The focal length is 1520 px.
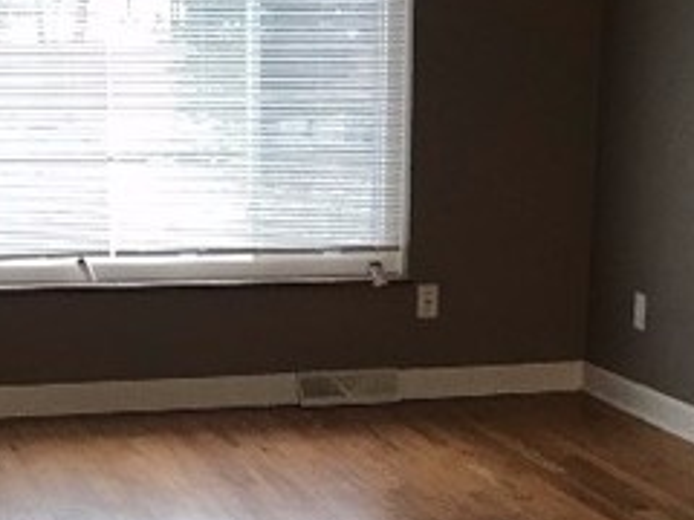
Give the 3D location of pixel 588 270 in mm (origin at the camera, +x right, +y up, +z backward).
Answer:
(866, -35, -5531)

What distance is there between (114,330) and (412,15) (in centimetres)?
147

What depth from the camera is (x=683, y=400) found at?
500 centimetres

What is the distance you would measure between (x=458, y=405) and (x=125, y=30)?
68.2 inches

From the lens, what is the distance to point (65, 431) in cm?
495

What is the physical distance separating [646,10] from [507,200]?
82 centimetres

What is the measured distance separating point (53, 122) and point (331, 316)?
1.18 metres

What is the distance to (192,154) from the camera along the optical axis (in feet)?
16.7

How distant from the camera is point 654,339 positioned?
5165mm

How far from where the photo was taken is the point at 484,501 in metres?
4.32

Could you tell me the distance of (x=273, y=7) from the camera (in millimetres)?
5047

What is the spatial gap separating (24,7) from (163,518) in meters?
1.76

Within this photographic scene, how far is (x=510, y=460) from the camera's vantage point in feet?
15.5

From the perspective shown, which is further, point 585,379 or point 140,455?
point 585,379

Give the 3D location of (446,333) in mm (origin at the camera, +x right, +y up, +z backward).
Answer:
(353, -261, -5448)

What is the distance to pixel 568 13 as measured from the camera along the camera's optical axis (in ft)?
17.5

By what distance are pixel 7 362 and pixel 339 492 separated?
4.41 feet

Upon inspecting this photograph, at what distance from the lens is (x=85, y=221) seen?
5.04 meters

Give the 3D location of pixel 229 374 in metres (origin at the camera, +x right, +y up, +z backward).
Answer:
(-0.41, -0.39, -5.27)
